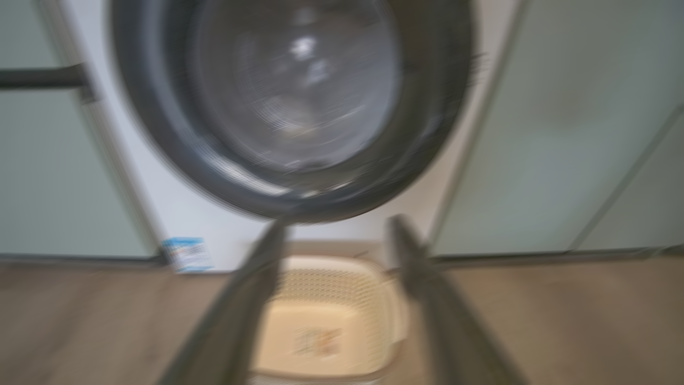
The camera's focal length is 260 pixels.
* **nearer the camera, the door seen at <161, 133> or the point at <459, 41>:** The point at <459, 41>.
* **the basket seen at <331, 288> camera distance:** 23.5in.
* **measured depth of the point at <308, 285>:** 23.4in.
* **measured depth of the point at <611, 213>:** 24.4in.
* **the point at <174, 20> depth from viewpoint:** 12.8in.
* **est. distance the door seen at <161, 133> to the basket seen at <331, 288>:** 17.7in.
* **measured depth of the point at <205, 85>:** 15.5in.
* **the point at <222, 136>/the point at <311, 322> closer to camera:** The point at <222, 136>.
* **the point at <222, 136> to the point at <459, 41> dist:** 14.9in.
